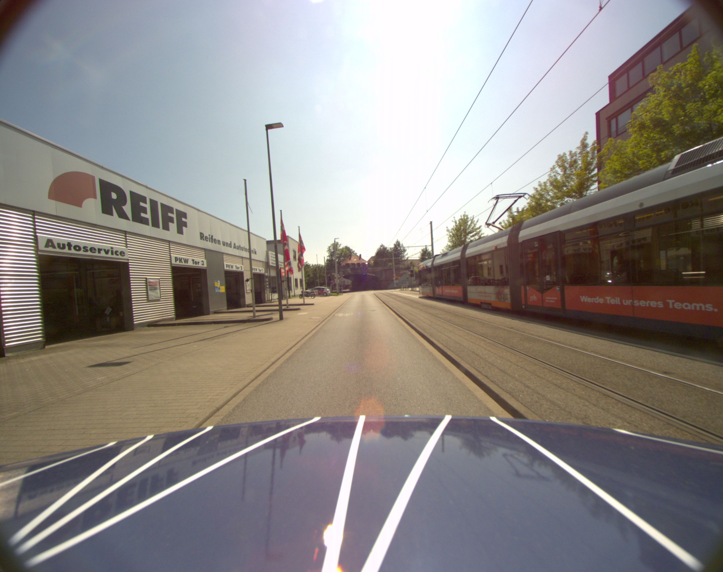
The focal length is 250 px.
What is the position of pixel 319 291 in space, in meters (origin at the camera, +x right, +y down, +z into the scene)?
(-6.55, 0.39, 38.60)

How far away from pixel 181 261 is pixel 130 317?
13.6 ft

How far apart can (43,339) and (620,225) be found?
51.4 feet

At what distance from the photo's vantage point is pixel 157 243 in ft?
41.1

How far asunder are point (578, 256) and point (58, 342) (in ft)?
57.8

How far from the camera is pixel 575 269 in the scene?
6266 mm

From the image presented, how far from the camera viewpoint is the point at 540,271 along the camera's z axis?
24.3 feet

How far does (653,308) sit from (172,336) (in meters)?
13.9

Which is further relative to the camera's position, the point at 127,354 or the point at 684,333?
the point at 127,354

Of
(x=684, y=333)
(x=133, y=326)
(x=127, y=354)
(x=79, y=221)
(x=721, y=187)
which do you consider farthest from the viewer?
(x=133, y=326)

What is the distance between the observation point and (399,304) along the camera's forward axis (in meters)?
19.0

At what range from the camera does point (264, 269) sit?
25.6 metres

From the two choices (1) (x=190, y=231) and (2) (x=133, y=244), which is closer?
(2) (x=133, y=244)

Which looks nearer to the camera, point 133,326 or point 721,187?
point 721,187

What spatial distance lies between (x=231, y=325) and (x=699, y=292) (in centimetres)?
1400

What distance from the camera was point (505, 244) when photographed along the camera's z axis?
9.35 m

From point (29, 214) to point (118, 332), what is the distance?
5.83 m

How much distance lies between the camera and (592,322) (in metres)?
5.86

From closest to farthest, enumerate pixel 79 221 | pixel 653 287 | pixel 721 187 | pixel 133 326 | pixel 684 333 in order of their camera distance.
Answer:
pixel 721 187, pixel 684 333, pixel 653 287, pixel 79 221, pixel 133 326

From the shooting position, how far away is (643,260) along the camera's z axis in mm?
6859

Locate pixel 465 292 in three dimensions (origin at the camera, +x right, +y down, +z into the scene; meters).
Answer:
(5.36, 0.16, 13.25)

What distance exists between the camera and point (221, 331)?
412 inches

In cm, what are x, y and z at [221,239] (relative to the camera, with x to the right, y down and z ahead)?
(-1013, -351, 1820)
